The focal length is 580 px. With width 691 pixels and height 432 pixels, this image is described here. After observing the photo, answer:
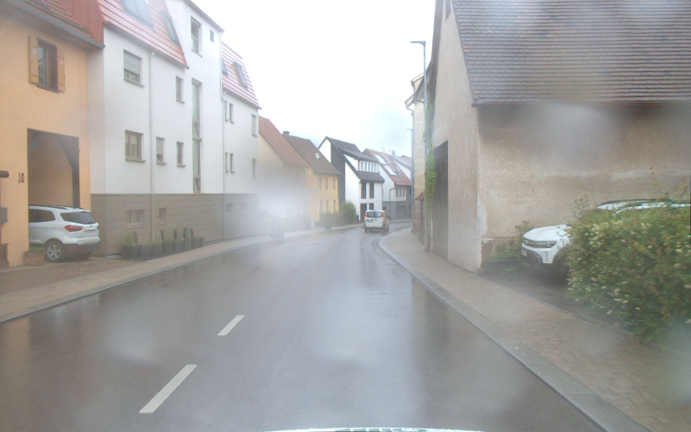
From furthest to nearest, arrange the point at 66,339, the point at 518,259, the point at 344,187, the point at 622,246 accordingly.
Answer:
the point at 344,187 → the point at 66,339 → the point at 518,259 → the point at 622,246

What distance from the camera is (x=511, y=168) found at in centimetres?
1464

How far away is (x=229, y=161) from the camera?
112 feet

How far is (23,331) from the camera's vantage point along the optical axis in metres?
16.5

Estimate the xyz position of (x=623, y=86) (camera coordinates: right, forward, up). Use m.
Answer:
(6.71, 14.29, 2.96)

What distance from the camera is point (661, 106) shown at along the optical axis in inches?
557

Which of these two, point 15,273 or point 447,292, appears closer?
point 447,292

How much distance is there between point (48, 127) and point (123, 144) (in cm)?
374

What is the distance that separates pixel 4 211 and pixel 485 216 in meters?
12.7

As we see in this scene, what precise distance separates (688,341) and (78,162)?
18859 millimetres

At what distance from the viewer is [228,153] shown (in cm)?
3421

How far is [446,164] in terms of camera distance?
19.8m

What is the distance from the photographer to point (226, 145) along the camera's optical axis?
33.2 meters

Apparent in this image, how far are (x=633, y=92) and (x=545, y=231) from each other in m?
4.29

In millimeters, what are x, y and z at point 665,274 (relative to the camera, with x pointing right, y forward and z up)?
(3290, 6083, -614)

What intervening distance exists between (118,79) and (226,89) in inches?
467

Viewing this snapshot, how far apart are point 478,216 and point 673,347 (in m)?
8.80

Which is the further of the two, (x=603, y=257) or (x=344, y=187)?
(x=344, y=187)

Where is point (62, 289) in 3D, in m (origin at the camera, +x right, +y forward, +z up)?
(-6.16, 12.41, -1.58)

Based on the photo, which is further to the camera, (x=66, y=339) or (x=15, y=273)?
(x=66, y=339)

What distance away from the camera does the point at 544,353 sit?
637 centimetres

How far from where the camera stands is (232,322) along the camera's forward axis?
8.48 metres

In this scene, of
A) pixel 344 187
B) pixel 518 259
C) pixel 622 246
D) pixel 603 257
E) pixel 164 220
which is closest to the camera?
pixel 622 246
